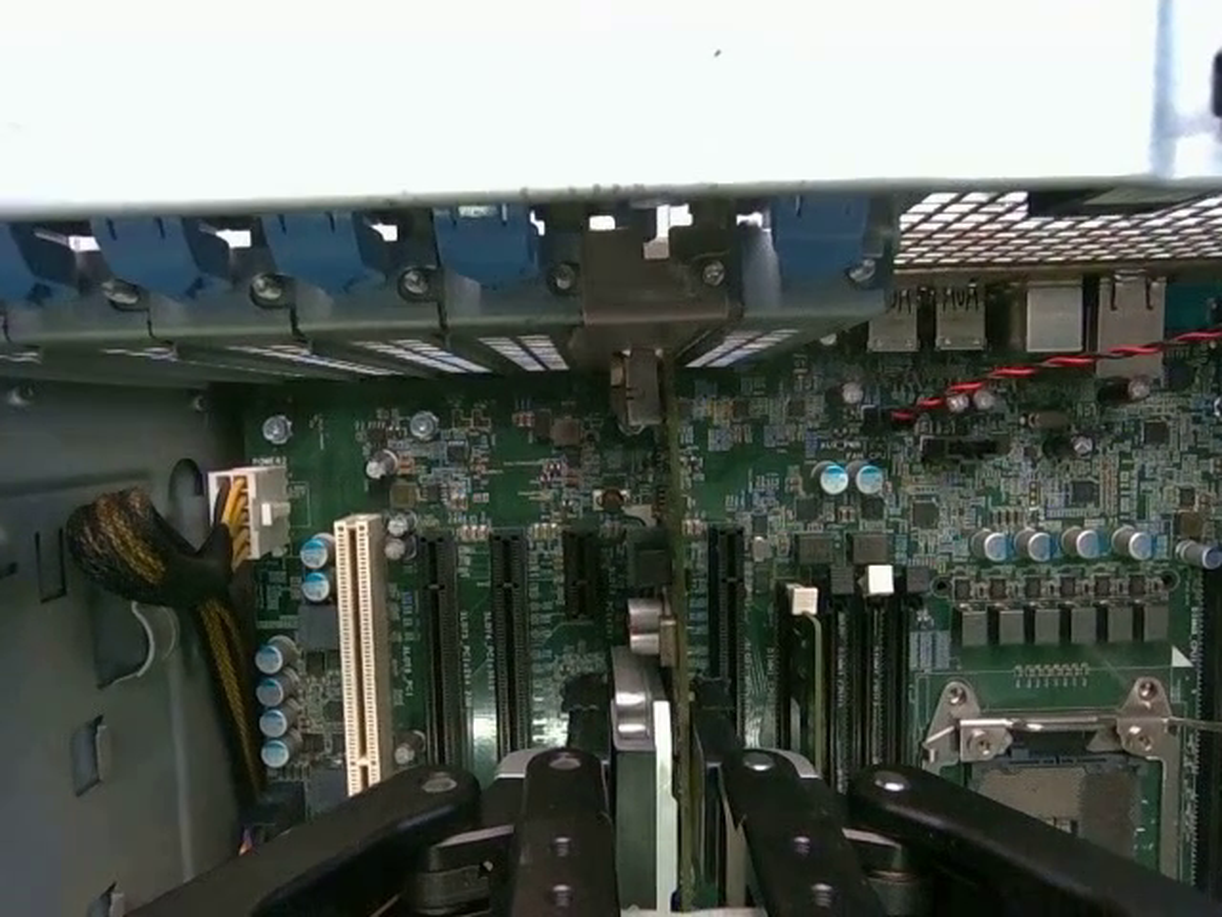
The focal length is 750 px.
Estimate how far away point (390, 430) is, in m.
0.21
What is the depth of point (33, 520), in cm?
14.3
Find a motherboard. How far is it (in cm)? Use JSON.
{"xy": [951, 587], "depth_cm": 21.5}
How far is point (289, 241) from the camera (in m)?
0.09
